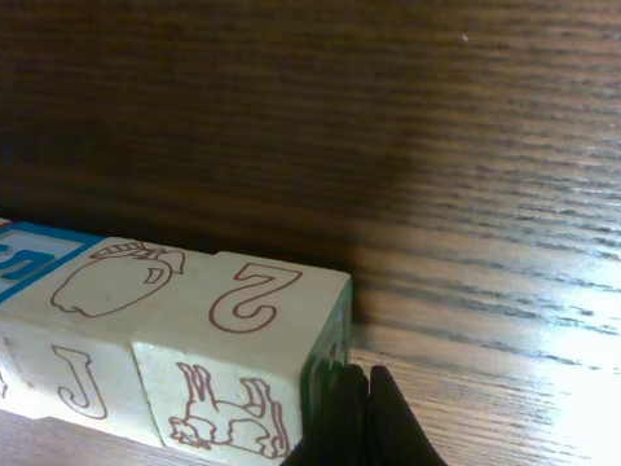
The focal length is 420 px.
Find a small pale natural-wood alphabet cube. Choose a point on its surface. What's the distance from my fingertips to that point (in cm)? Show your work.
Where the fingertips would meet: pixel (360, 386), depth: about 9.5 cm
Small pale natural-wood alphabet cube: pixel (233, 344), depth: about 7.4 cm
Forward = object depth - fingertip depth = 7.4 - 9.5 = -2.1 cm
Right of the fingertips: about -2.2 cm
Down from the fingertips: about -1.5 cm
Straight-line distance = sqrt(forward^2 + right^2 + down^2) = sqrt((-2.1)^2 + (-2.2)^2 + (-1.5)^2) = 3.4 cm
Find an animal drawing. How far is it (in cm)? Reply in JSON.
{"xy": [133, 269], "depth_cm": 9.1}
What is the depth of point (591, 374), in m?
0.094
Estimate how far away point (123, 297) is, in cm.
8.4
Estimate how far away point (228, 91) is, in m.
0.085
